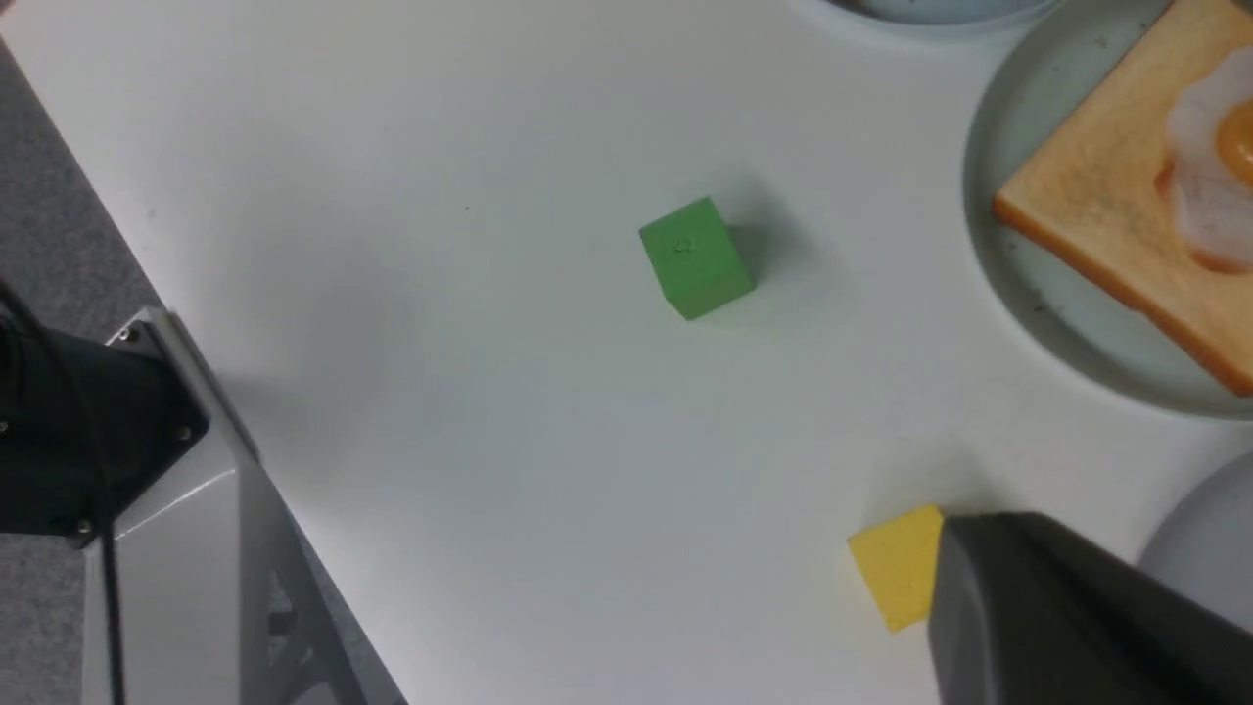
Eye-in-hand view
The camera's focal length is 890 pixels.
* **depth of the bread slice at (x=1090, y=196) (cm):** 34.3
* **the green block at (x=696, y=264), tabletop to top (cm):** 3.5
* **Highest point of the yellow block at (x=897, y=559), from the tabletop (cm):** 3.6
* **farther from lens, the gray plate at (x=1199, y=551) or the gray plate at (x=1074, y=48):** gray plate at (x=1074, y=48)
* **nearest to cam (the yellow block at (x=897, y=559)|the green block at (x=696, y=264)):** yellow block
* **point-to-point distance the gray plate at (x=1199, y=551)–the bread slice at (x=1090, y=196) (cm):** 13.7
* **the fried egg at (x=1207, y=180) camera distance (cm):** 31.5
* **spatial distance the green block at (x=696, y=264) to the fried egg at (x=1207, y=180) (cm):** 18.7
